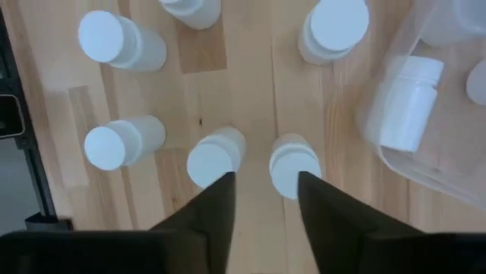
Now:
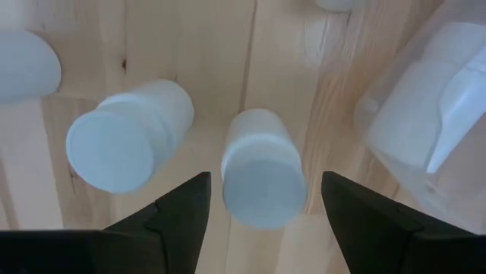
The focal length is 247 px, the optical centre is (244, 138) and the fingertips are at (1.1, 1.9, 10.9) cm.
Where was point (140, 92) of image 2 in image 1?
[216, 133]
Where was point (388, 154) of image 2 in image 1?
[382, 144]
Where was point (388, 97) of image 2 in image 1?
[371, 106]
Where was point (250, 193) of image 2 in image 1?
[288, 176]
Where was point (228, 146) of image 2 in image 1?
[271, 157]
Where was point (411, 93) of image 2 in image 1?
[381, 102]
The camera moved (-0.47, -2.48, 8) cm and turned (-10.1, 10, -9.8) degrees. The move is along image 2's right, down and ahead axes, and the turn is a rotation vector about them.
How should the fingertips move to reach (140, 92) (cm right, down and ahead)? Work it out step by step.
Same point in image 1: (216, 133)
Lens distortion: small
Corrected for the turn = (216, 133) rotated by (10.1, -10, 9.8) degrees = (175, 79)
Shift in x = 175 - 140 = 35 px
Pixels from centre = 175 - 244 = -69 px
Depth = (focal length * move right - pixels from centre * move ahead) / shift = (247 * (-0.47) - (-69) * 8) / 35 = (-116.09 - (-552)) / 35 = 435.91 / 35 = 12.5 cm
Right of the camera = (x - centre x) * depth / focal length = (140 - 244) * 12.5 / 247 = -5.3 cm
Down from the camera = (y - centre y) * depth / focal length = (92 - 138) * 12.5 / 247 = -2.3 cm
From the fingertips = (right, down, depth) - fingertips = (-5.3, -2.3, 12.5) - (1.1, 1.9, 10.9) = (-6.4, -4.2, 1.6) cm
If I closed now, would that point be between the fingertips? no
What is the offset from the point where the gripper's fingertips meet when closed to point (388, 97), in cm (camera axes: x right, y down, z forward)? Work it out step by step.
Same point in image 1: (371, 106)
Lens distortion: small
Corrected for the turn = (371, 106) rotated by (10.1, -10, 9.8) degrees = (330, 82)
Shift in x = 330 - 388 = -58 px
Pixels from centre = 330 - 244 = 86 px
Depth = (focal length * move right - pixels from centre * move ahead) / shift = (247 * (-0.47) - 86 * 8) / (-58) = (-116.09 - 688) / (-58) = -804.09 / (-58) = 13.9 cm
Right of the camera = (x - centre x) * depth / focal length = (388 - 244) * 13.9 / 247 = 8.1 cm
Down from the camera = (y - centre y) * depth / focal length = (97 - 138) * 13.9 / 247 = -2.3 cm
From the fingertips = (right, down, depth) - fingertips = (8.1, -2.3, 13.9) - (1.1, 1.9, 10.9) = (7.0, -4.2, 3.0) cm
If I closed now, would that point be between the fingertips? no
